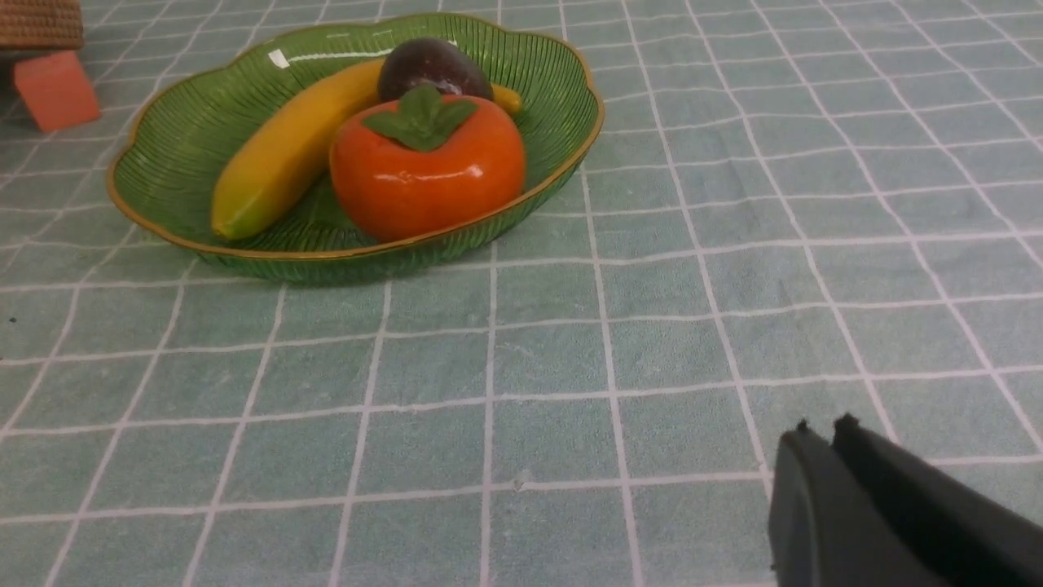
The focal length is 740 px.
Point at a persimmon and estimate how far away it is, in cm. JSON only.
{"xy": [429, 149], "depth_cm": 31.9}
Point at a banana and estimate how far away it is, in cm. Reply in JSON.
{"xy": [277, 165], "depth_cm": 36.8}
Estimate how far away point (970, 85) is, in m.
0.444
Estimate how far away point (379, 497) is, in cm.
25.9
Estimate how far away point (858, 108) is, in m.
0.433
